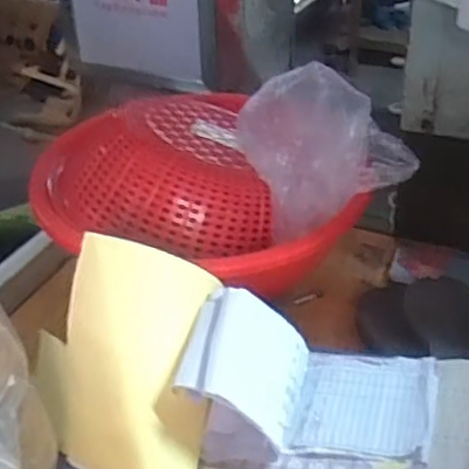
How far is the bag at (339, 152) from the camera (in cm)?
81.4
